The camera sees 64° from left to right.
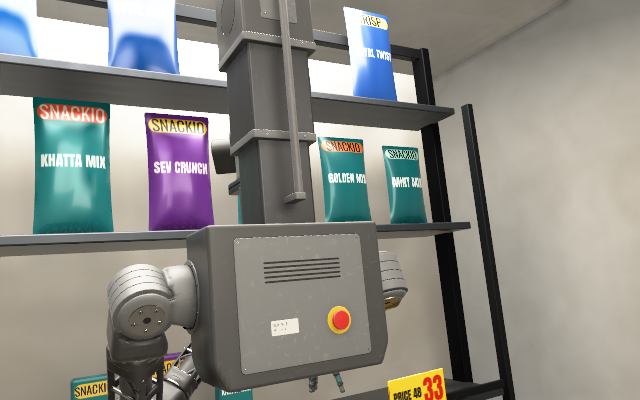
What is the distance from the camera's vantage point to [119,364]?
0.86m

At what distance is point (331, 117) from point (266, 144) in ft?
3.93

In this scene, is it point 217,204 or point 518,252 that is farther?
point 518,252

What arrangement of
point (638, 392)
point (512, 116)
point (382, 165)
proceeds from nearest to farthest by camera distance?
point (382, 165) → point (638, 392) → point (512, 116)

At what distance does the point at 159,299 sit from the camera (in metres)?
0.83

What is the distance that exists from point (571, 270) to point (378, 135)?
1.77m

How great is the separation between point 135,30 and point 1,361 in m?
1.14

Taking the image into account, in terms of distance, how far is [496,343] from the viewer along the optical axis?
203.7 centimetres

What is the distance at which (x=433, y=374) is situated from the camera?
5.937 ft

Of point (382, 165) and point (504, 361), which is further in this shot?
point (382, 165)

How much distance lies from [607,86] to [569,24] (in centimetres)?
52.3

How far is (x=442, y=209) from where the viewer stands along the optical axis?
2251 millimetres

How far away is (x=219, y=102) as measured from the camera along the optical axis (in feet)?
5.97

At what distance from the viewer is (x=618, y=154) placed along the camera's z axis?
3.08 meters

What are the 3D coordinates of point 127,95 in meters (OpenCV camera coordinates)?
(-0.635, -0.345, 1.681)

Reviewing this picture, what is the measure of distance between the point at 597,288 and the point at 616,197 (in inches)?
22.86

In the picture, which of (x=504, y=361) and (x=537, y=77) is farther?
(x=537, y=77)

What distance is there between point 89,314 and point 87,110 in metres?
0.69

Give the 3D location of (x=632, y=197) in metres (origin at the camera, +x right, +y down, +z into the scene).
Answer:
(1.841, -0.015, 3.003)

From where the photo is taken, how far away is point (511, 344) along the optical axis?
3.75 metres

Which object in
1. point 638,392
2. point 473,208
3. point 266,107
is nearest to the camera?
point 266,107

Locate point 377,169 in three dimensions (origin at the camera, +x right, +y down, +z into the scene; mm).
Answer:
(278, -148, 2466)

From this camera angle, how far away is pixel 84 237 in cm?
140.2
